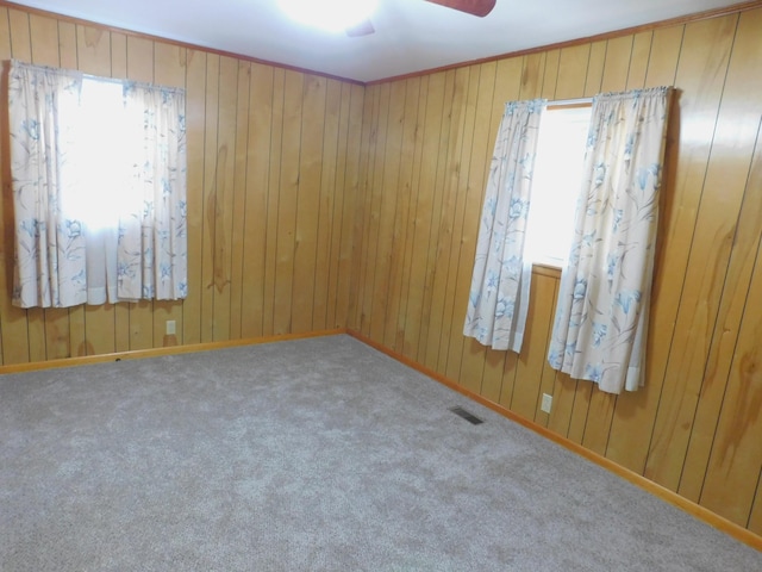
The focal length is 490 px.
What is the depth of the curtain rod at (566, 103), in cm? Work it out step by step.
Opposite edges: (546, 104), (592, 101)
Real size ≈ 26.3 cm
Size in the image = √((592 - 546)² + (104 - 101)²) = 46 px
Depth = focal length × real size / size in the image = 490 × 26.3 / 46 = 280.2 cm
